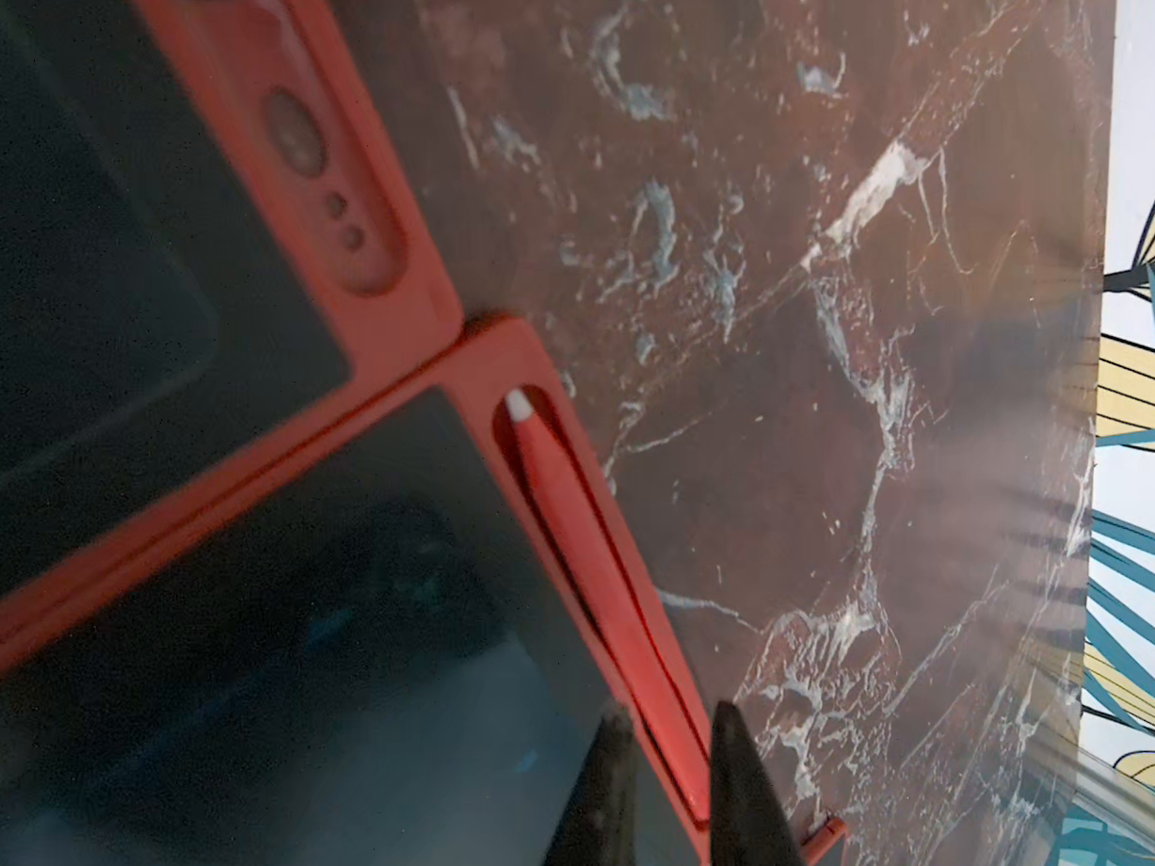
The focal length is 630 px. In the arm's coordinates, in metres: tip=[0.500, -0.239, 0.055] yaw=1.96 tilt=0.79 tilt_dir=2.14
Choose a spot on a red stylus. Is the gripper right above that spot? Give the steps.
Red stylus: pixel (575, 521)
Where the gripper would land: (571, 639)
Gap right in the picture ≈ 0.002 m
Gap up in the picture ≈ 0.022 m
Picture right, in the arm's axes = (cos(yaw), sin(yaw)) = (cos(1.96), sin(1.96)) = (-0.379, 0.925)
Picture up, in the arm's axes = (-sin(yaw), cos(yaw)) = (-0.925, -0.379)
Move = gap right * picture right + gap up * picture up = 0.002 * (-0.379, 0.925) + 0.022 * (-0.925, -0.379) = (-0.021, -0.006) m
Target = tip + move = (0.500, -0.239) + (-0.021, -0.006) = (0.479, -0.245) m
Length of the move = sqrt((-0.021)^2 + (-0.006)^2) = 0.022 m
Lined up (within 0.02 m)? 0.022 >= 0.02, so no
